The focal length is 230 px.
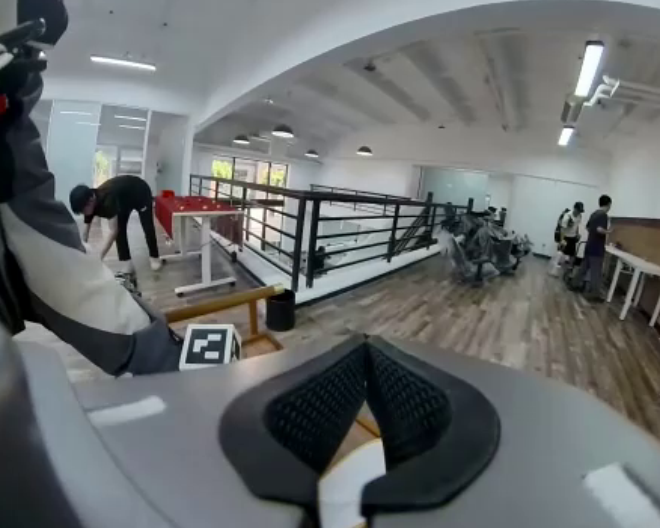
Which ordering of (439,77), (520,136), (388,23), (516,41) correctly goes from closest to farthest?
(388,23) → (516,41) → (439,77) → (520,136)

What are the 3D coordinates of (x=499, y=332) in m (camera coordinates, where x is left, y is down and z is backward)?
(-1.507, 0.690, -1.734)

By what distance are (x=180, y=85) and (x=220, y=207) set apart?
4296 millimetres

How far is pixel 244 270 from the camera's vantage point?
2.63 metres

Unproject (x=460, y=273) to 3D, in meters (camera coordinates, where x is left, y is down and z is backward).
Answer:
(-1.734, 0.179, -2.765)

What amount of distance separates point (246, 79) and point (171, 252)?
8.137 ft

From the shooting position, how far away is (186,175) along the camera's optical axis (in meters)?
4.70

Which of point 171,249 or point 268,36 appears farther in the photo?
point 171,249

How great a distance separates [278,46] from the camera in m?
1.82

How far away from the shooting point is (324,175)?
5327 millimetres

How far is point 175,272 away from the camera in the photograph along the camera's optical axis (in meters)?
2.35

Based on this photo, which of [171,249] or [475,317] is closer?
[475,317]

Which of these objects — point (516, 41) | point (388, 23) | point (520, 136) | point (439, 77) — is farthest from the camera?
point (520, 136)

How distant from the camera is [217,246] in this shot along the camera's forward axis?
3315mm

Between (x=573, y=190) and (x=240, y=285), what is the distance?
264.46 inches

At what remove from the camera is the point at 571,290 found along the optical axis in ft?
8.18

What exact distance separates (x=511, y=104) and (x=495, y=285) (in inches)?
150.21

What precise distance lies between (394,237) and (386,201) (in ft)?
1.89

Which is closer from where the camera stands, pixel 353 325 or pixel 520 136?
pixel 353 325

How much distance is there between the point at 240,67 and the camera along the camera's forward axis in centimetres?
258.9

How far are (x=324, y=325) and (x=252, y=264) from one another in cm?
122.1

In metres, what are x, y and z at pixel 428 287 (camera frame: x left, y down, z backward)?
(-1.208, 0.318, -2.667)

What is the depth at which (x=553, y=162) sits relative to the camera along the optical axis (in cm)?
332.1
